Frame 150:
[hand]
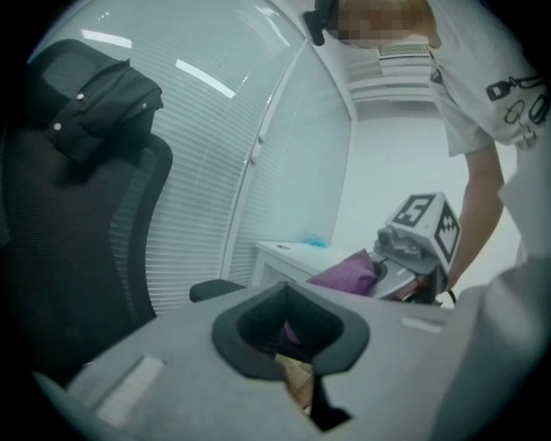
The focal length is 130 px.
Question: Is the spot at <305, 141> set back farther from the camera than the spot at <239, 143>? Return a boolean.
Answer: true

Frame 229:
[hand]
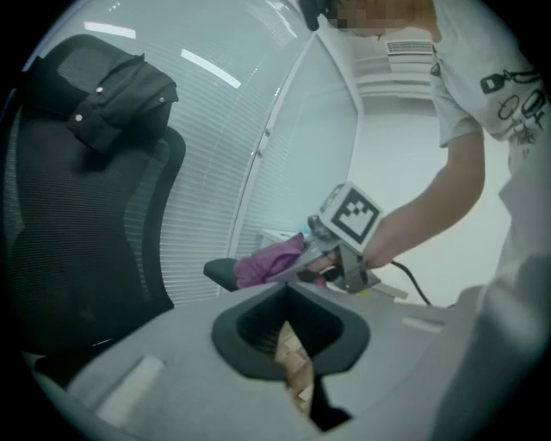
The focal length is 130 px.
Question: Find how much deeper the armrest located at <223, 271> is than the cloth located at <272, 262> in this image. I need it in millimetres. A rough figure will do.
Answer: approximately 32 millimetres

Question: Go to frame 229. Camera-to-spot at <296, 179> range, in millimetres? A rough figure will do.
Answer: approximately 762 millimetres

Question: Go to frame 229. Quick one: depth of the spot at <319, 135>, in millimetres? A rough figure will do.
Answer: approximately 816 millimetres

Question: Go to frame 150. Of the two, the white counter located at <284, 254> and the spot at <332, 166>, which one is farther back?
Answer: the spot at <332, 166>

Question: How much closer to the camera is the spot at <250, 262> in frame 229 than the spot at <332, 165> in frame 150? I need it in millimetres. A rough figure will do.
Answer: 891 millimetres

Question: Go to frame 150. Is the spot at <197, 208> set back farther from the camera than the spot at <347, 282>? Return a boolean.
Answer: true

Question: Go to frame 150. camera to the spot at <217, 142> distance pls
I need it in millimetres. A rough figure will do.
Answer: approximately 410 millimetres

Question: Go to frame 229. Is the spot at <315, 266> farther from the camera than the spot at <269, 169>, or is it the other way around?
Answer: the spot at <269, 169>

